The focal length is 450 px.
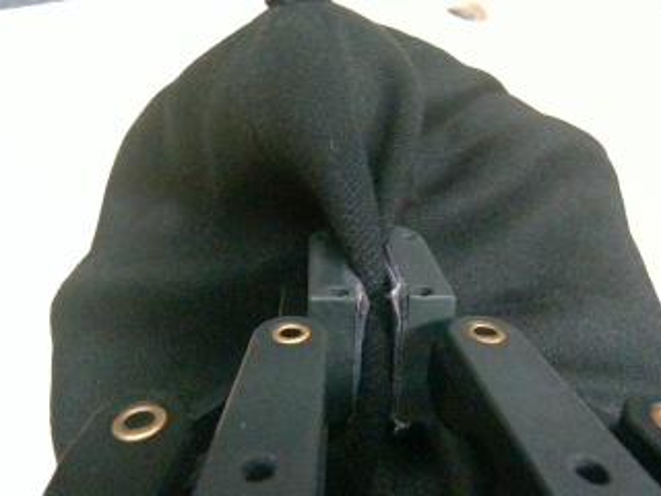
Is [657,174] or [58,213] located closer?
[58,213]

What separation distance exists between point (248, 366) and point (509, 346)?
0.041 metres

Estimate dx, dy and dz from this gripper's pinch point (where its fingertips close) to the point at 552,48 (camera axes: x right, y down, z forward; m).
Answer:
(0.194, -0.188, 0.295)

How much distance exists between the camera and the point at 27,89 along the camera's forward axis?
280 millimetres

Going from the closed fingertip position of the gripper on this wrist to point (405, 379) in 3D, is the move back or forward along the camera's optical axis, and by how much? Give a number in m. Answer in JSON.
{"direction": "back", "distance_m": 0.029}

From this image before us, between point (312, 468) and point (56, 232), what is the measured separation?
24.2 centimetres

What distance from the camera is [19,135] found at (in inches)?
10.37

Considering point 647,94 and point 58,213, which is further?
point 647,94

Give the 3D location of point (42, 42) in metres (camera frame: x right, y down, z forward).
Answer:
(-0.198, -0.141, 0.301)

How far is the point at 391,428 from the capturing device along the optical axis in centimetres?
8.5

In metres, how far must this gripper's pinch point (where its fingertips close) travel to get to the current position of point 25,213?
0.217

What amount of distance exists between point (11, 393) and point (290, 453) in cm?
20.9

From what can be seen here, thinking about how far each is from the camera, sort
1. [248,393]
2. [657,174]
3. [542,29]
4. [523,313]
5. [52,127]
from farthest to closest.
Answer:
[542,29], [657,174], [52,127], [523,313], [248,393]

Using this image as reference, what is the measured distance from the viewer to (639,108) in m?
0.390

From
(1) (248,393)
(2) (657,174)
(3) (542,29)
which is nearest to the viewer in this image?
(1) (248,393)

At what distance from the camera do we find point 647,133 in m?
0.376

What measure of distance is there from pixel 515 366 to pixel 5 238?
26.1 centimetres

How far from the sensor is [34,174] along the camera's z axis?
253mm

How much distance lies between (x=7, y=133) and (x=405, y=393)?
29.0 cm

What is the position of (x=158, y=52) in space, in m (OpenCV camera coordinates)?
(-0.123, -0.139, 0.314)

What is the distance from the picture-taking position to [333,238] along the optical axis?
0.104 metres

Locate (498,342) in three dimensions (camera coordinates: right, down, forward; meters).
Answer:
(0.027, 0.015, 0.073)

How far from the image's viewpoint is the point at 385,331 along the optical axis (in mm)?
88

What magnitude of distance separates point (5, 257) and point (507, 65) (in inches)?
15.34

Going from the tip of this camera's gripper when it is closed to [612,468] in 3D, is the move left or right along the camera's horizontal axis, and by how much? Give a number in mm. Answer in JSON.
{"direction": "right", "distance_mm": 24}

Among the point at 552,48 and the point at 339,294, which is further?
the point at 552,48

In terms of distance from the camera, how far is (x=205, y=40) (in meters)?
0.328
